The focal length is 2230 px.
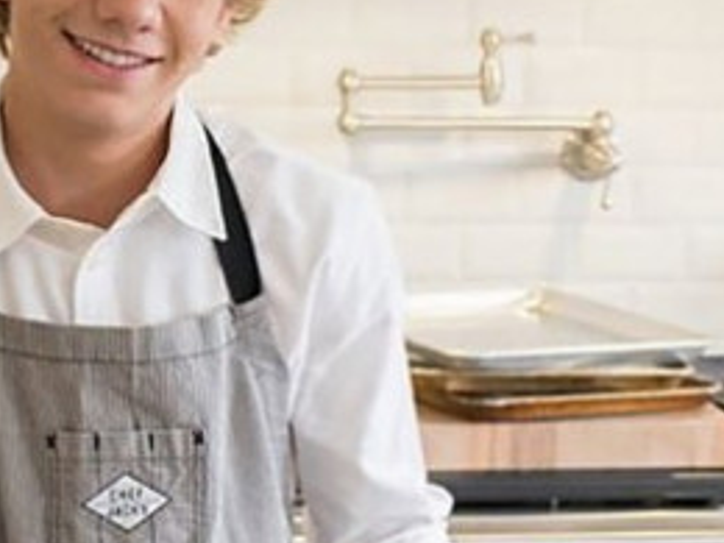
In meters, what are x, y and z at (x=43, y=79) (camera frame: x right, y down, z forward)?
(-0.25, -0.15, 1.73)

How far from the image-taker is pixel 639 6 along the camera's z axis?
3342mm

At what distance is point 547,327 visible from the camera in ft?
10.5

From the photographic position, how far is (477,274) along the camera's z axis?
132 inches

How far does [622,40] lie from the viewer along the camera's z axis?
3.35 m

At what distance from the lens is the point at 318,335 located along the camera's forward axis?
6.16 feet

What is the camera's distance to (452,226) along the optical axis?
334cm

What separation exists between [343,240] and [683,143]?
1599 millimetres

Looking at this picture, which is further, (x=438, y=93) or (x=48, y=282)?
(x=438, y=93)

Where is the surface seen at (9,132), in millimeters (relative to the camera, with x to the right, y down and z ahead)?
(-292, -115, 1848)

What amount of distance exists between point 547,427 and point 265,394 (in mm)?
993

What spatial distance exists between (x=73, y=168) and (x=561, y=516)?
1.09 metres

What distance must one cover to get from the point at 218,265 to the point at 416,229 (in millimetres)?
1490

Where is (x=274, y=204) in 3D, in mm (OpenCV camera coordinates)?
(-74, -56, 1878)

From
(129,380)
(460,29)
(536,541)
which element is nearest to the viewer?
(129,380)

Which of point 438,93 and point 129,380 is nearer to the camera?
point 129,380

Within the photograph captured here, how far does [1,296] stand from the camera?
5.93ft

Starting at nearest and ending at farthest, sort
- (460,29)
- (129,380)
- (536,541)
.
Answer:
(129,380) < (536,541) < (460,29)

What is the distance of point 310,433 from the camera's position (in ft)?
6.20

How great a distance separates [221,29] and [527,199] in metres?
1.61

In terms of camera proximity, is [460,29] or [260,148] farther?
[460,29]

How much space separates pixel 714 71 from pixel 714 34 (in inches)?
2.1

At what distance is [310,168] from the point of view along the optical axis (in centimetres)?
191
